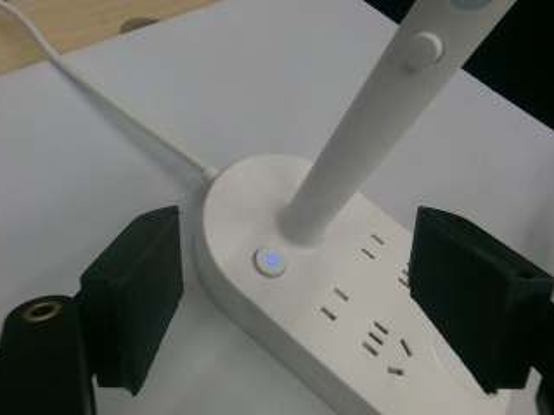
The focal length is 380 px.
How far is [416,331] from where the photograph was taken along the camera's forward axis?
0.18 metres

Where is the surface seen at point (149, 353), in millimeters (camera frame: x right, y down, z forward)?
(-27, 31, 77)

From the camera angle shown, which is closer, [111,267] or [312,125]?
[111,267]

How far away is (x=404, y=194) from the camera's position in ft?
0.93

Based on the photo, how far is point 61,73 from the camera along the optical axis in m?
0.24

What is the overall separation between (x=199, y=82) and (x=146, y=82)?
0.129 feet

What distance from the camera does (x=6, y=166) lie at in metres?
0.20

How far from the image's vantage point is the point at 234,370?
0.583 ft

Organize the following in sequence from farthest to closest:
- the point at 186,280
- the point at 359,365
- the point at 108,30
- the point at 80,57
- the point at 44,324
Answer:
the point at 108,30
the point at 80,57
the point at 186,280
the point at 359,365
the point at 44,324

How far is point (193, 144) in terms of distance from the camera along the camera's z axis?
0.25 metres

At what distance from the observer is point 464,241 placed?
83 millimetres

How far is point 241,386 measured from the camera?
0.574ft

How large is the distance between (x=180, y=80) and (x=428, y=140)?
21.4cm

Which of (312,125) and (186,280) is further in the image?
(312,125)

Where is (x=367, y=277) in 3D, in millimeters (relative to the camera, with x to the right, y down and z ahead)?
(46, 36, 194)

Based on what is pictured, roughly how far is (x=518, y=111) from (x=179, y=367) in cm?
42.9

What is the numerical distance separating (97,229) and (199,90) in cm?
13.4

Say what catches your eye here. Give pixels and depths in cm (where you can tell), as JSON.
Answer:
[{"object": "white lamp stem", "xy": [364, 130], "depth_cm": 13.2}, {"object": "small round button", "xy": [272, 260], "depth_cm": 17.9}, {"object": "white power cord", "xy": [108, 95]}]
